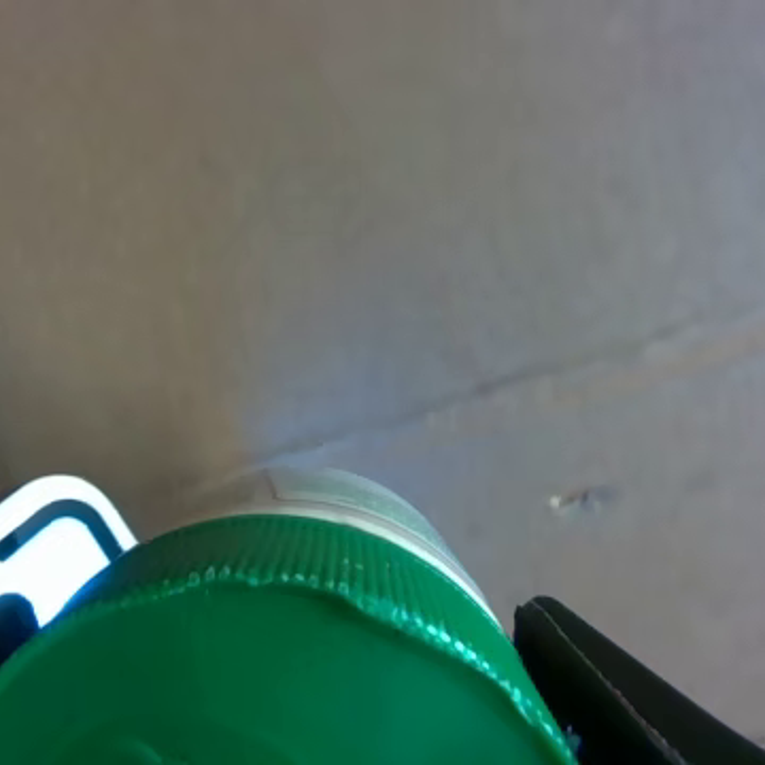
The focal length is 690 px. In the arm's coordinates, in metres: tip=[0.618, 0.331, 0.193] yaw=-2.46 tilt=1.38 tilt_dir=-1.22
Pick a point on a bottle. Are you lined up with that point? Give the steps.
Bottle: pixel (249, 640)
Where the gripper would land if it went straight down: left of the image
Error right in the image ≈ -0.027 m (measured in the arm's xy plane; from this camera angle, the point appears right of the landing spot)
Error up in the image ≈ -0.014 m
Image right, in the arm's axes = (cos(yaw), sin(yaw)) = (cos(-2.46), sin(-2.46)) = (-0.777, -0.630)
Image up, in the arm's axes = (-sin(yaw), cos(yaw)) = (0.630, -0.777)
Move = error right * image right + error up * image up = -0.027 * (-0.777, -0.630) + (-0.014) * (0.630, -0.777) = (0.012, 0.028) m
Goal = tip + move = (0.618, 0.331) + (0.012, 0.028) = (0.630, 0.359) m
Distance to move = sqrt(0.012^2 + 0.028^2) = 0.030 m
Lined up (within 0.02 m)? 0.030 >= 0.02, so no
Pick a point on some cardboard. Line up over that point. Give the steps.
Cardboard: pixel (460, 213)
Where the gripper would land if it went straight down: left of the image
Error right in the image ≈ 0.052 m
Error up in the image ≈ 0.148 m
Image right, in the arm's axes = (cos(yaw), sin(yaw)) = (cos(-2.46), sin(-2.46)) = (-0.777, -0.630)
Image up, in the arm's axes = (-sin(yaw), cos(yaw)) = (0.630, -0.777)
Move = error right * image right + error up * image up = 0.052 * (-0.777, -0.630) + 0.148 * (0.630, -0.777) = (0.053, -0.148) m
Goal = tip + move = (0.618, 0.331) + (0.053, -0.148) = (0.671, 0.183) m
Distance to move = sqrt(0.053^2 + (-0.148)^2) = 0.157 m
Lined up to begin with (within 0.02 m)? 0.157 >= 0.02, so no
